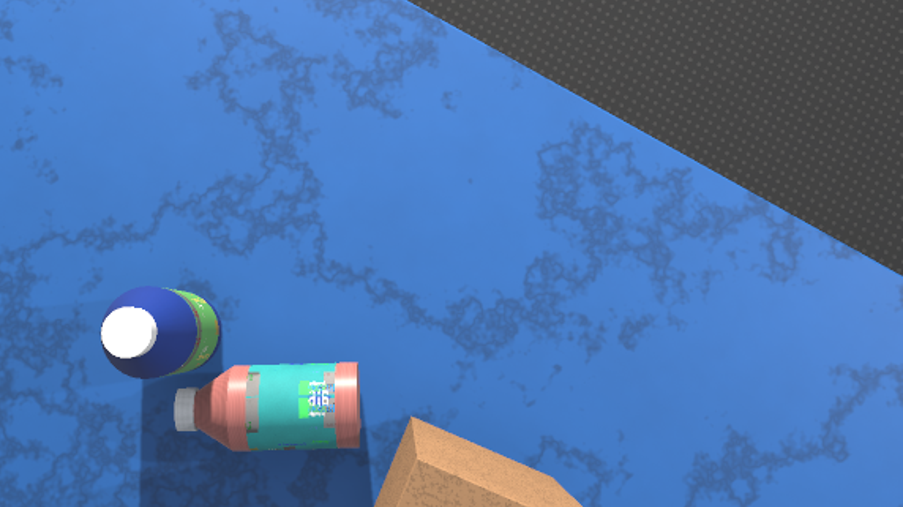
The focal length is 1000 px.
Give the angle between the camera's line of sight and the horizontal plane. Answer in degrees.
85°.
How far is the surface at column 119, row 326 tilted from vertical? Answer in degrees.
90°.
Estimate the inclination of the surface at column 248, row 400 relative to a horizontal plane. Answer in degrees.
14°.
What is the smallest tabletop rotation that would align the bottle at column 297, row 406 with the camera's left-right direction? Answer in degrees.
2°.
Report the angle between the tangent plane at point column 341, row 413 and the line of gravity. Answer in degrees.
84°.
